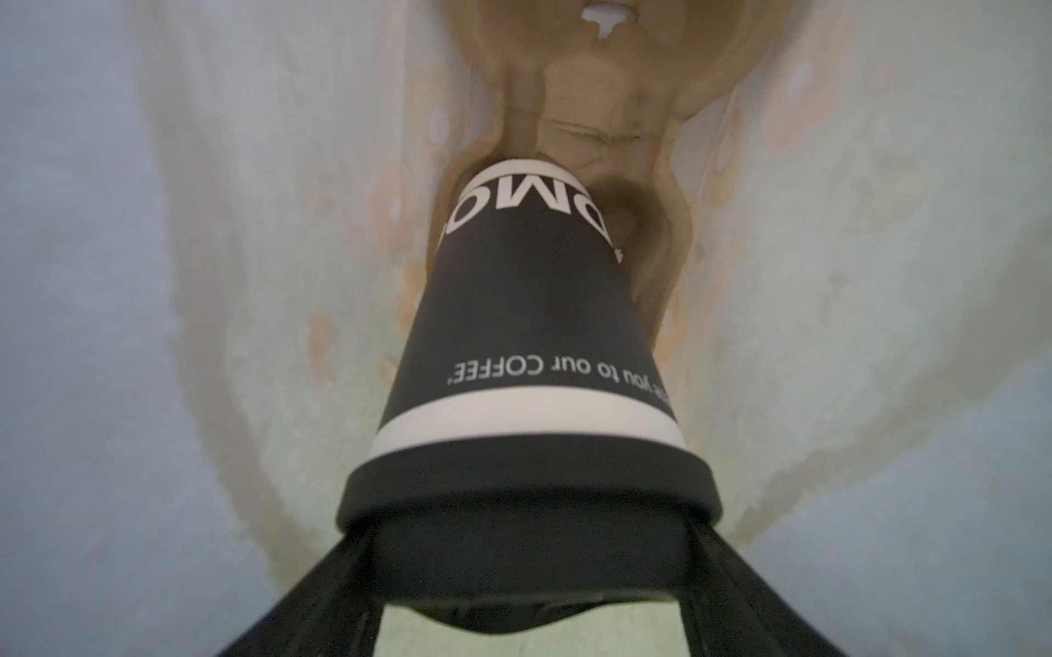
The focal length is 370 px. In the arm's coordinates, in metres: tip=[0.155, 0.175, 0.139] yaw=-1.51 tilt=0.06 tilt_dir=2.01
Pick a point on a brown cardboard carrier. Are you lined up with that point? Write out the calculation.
Brown cardboard carrier: pixel (598, 143)
Spot straight below the gripper: (541, 295)
Error right in the picture: about 0.025 m
Error up in the picture: about 0.076 m
Picture right, in the arm's axes = (cos(yaw), sin(yaw)) = (cos(-1.51), sin(-1.51)) = (0.061, -0.998)
Picture up, in the arm's axes = (-sin(yaw), cos(yaw)) = (0.998, 0.061)
Move = error right * picture right + error up * picture up = 0.025 * (0.061, -0.998) + 0.076 * (0.998, 0.061) = (0.077, -0.020) m
Goal = tip + move = (0.155, 0.175) + (0.077, -0.020) = (0.232, 0.155) m
Length of the move = sqrt(0.077^2 + (-0.020)^2) = 0.080 m
Lined up (within 0.02 m)? 0.080 >= 0.02, so no
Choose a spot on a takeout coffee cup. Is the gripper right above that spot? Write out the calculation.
Takeout coffee cup: pixel (524, 318)
Spot straight below the gripper: (541, 295)
Error right in the picture: about -0.002 m
Error up in the picture: about 0.047 m (as if seen from straight overhead; perspective puts the point's pixel below the landing spot)
Picture right, in the arm's axes = (cos(yaw), sin(yaw)) = (cos(-1.51), sin(-1.51)) = (0.061, -0.998)
Picture up, in the arm's axes = (-sin(yaw), cos(yaw)) = (0.998, 0.061)
Move = error right * picture right + error up * picture up = -0.002 * (0.061, -0.998) + 0.047 * (0.998, 0.061) = (0.047, 0.005) m
Goal = tip + move = (0.155, 0.175) + (0.047, 0.005) = (0.202, 0.180) m
Length of the move = sqrt(0.047^2 + 0.005^2) = 0.047 m
Lined up (within 0.02 m)? 0.047 >= 0.02, so no
